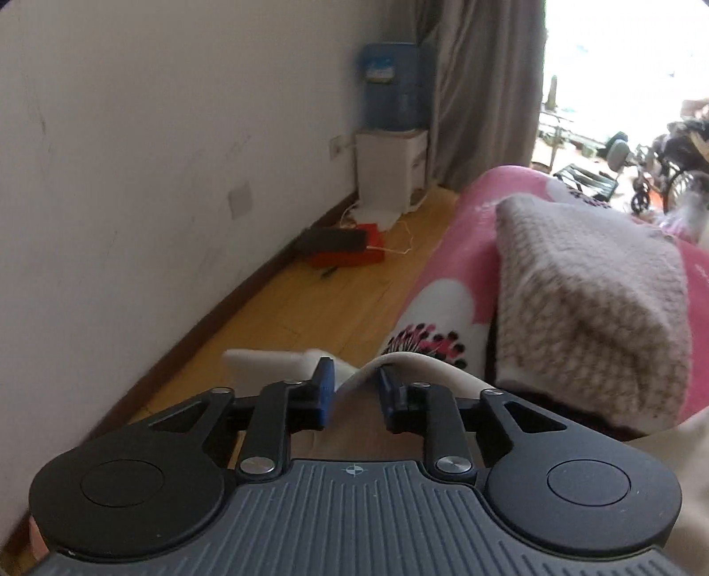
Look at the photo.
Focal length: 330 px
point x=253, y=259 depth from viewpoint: 106.3 centimeters
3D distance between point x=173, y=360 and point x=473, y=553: 103.2 centimeters
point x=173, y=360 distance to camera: 88.4 centimeters
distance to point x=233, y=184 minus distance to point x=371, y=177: -50.0 centimeters
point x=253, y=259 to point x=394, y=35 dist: 108.0 centimeters
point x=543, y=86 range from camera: 99.1 centimeters
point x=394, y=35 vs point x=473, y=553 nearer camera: point x=473, y=553
